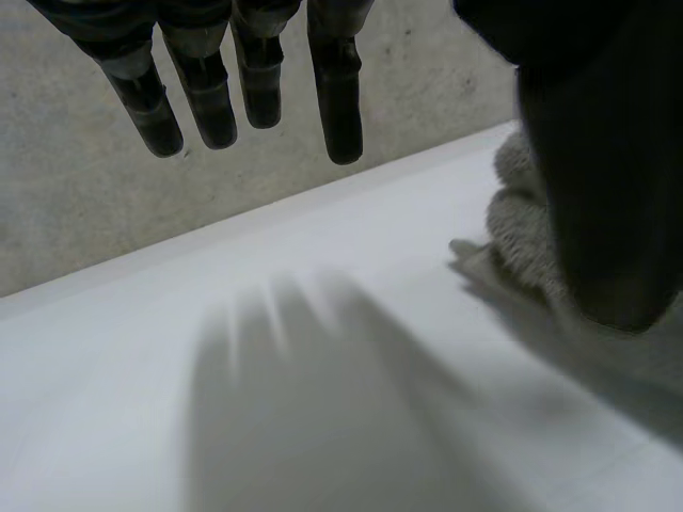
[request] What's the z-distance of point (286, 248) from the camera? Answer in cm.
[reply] Its depth is about 33.4 centimetres.
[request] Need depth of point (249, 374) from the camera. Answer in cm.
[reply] 17.5 centimetres.
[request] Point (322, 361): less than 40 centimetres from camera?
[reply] Yes.
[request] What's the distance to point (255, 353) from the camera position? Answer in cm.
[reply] I'd say 18.9 centimetres.
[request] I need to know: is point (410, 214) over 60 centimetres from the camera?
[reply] No.
